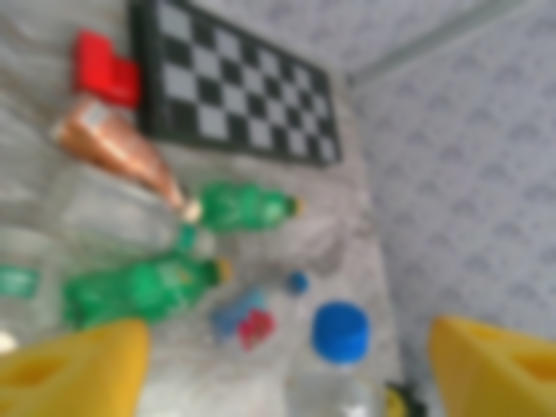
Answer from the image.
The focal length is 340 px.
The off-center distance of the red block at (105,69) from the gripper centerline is 18.5 cm to the left.
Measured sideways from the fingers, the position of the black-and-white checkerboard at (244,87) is 5.9 cm to the left.
